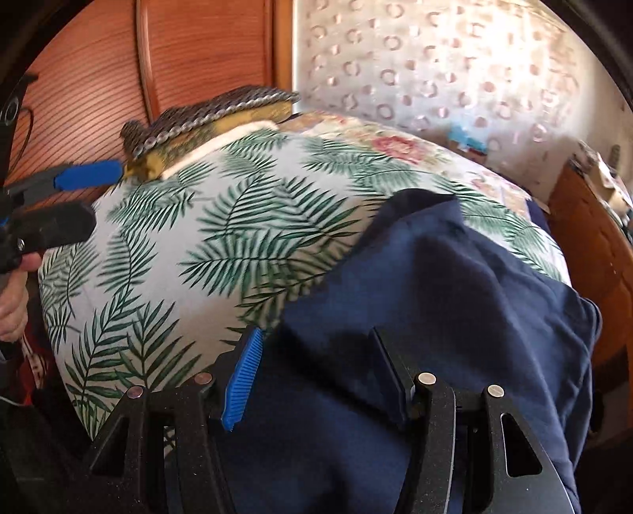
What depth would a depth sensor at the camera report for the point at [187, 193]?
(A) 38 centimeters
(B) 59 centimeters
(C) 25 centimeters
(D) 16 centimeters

C

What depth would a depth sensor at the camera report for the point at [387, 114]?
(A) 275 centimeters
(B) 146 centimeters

B

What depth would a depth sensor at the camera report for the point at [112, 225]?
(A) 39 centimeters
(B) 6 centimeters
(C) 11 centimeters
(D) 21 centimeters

D

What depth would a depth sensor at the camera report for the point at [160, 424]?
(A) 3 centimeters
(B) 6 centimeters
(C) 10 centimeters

B

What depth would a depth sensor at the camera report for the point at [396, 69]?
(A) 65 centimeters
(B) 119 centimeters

B

